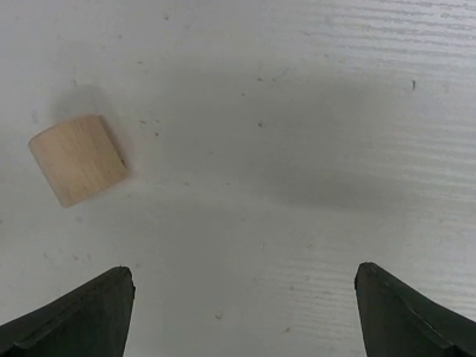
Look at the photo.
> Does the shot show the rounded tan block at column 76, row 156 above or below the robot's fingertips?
In the shot, the rounded tan block at column 76, row 156 is above the robot's fingertips.
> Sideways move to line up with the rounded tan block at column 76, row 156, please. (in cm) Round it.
From here, 6 centimeters to the left.
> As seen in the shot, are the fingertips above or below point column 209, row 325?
The fingertips appear above point column 209, row 325 in the shot.
